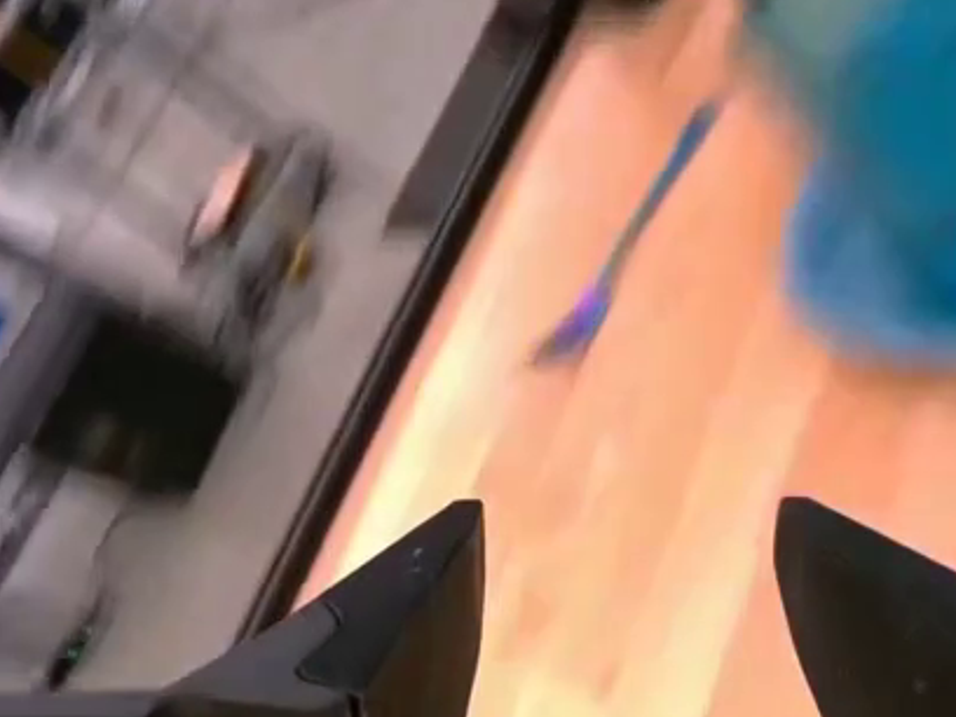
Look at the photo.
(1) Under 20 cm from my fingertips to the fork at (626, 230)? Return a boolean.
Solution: False
